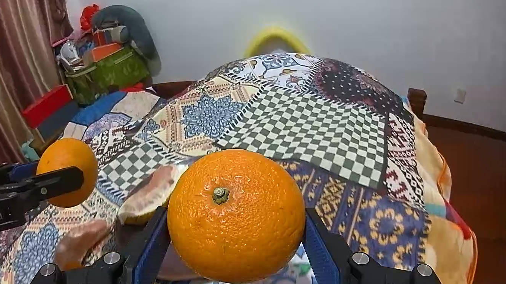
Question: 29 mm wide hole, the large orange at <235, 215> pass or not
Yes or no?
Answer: No

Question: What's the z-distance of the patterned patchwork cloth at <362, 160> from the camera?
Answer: Approx. 295 mm

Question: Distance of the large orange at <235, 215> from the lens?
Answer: Approx. 89 mm

